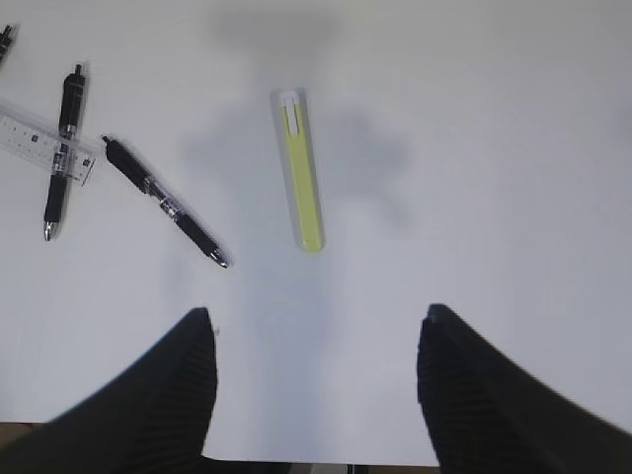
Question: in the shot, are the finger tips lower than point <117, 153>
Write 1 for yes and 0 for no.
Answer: 1.

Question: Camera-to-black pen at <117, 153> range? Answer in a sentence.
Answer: The range from the camera to the black pen at <117, 153> is 15.5 inches.

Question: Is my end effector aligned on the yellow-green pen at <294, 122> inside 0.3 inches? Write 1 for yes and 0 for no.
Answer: 0

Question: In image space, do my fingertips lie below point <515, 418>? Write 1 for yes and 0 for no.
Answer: 0.

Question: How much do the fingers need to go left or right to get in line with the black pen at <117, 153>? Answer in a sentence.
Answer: The TCP must translate sideways to align with the black pen at <117, 153>, by 6.0 inches left.

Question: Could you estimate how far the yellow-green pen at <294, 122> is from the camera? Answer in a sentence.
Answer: The camera is separated from the yellow-green pen at <294, 122> by 14.8 inches.

